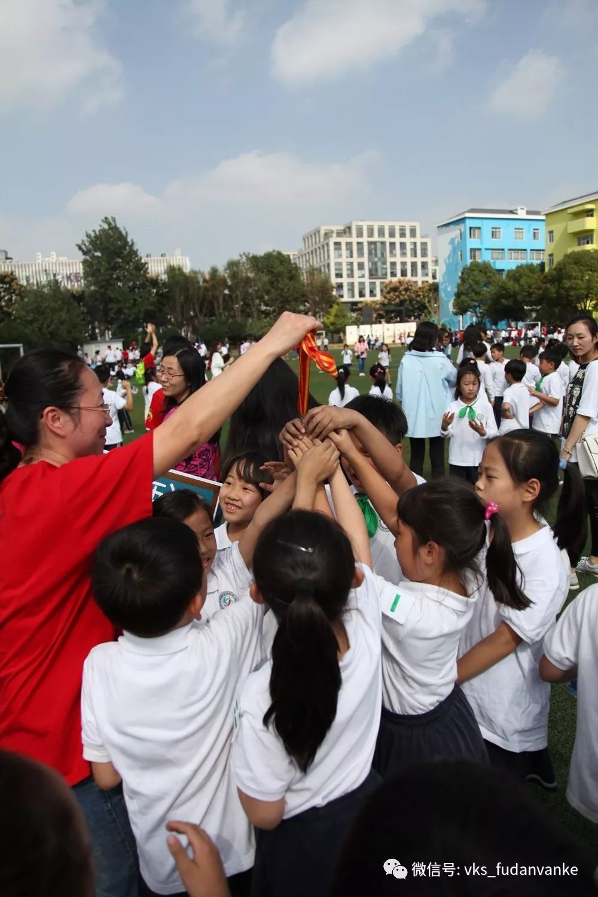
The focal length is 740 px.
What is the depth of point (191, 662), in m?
1.534
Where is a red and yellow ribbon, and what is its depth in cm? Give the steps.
Location: (305, 368)
Endpoints: (301, 416), (312, 333)
Size in the image = √((312 − 301)² + (416 − 333)²) = 84 px
Actual size ≈ 23.9 cm
Depth = focal length × actual size ÷ size in the image = 740 × 23.9 ÷ 84 = 210.5 cm
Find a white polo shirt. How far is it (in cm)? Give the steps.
Location: (339, 737)
Endpoints: (270, 799), (377, 595)
Size in the image = √((377 − 270)² + (799 − 595)²) = 230 px
Actual size ≈ 47.5 cm
Depth = focal length × actual size ÷ size in the image = 740 × 47.5 ÷ 230 = 152.8 cm
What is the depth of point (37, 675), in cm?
152.1
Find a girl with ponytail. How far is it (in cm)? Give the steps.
Location: (522, 624)
Endpoints: (509, 769), (533, 430)
Size in the image = √((533 − 509)² + (769 − 430)²) = 340 px
Actual size ≈ 97.2 cm
Depth = focal length × actual size ÷ size in the image = 740 × 97.2 ÷ 340 = 211.6 cm
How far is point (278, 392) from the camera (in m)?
2.644
